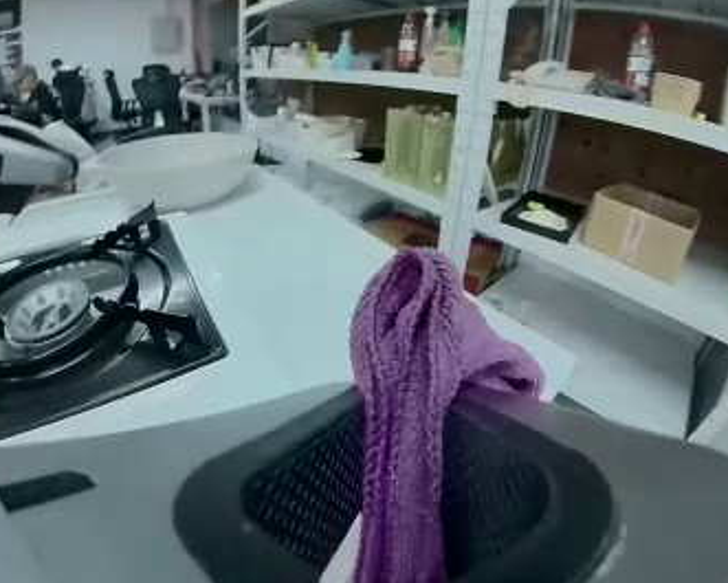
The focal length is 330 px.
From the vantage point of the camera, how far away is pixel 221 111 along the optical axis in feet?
11.448

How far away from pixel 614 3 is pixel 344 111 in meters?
1.890

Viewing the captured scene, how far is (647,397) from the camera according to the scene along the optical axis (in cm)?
91.5

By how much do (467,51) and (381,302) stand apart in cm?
103.1

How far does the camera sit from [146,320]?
7.21 inches

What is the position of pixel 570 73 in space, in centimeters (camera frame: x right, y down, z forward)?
(58.4, -59.8, 70.3)

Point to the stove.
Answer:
(71,306)

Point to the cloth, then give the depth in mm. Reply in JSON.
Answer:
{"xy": [414, 416], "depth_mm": 94}

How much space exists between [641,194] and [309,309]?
110.9 cm

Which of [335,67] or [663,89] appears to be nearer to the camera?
[663,89]

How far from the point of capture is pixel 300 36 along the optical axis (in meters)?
2.176

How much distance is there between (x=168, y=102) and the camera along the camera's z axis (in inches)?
115.16

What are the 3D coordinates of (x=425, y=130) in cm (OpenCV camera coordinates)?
(21.1, -55.8, 105.8)

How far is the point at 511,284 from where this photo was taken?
4.686ft

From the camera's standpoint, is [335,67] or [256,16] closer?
[335,67]

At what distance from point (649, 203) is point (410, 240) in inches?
40.41

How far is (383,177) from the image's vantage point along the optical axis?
131.3 cm

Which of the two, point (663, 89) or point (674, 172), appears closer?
point (663, 89)

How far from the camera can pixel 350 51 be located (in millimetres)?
1308
